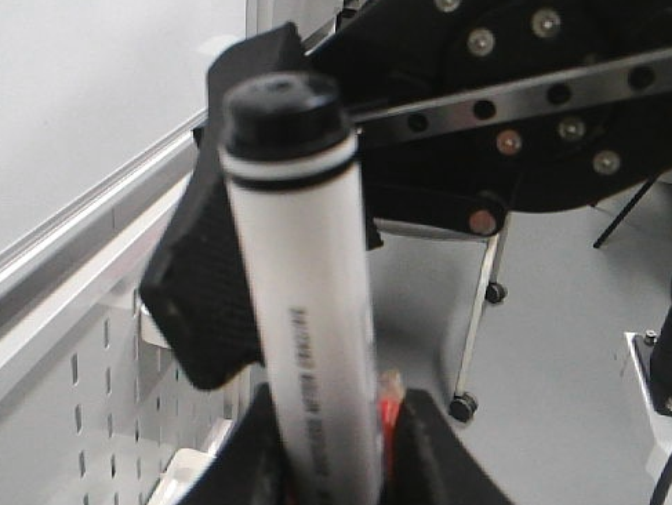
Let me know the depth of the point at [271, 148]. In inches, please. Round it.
3 inches
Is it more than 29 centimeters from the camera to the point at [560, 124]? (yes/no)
no
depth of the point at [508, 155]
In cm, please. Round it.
16 centimeters
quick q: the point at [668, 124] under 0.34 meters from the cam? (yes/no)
yes
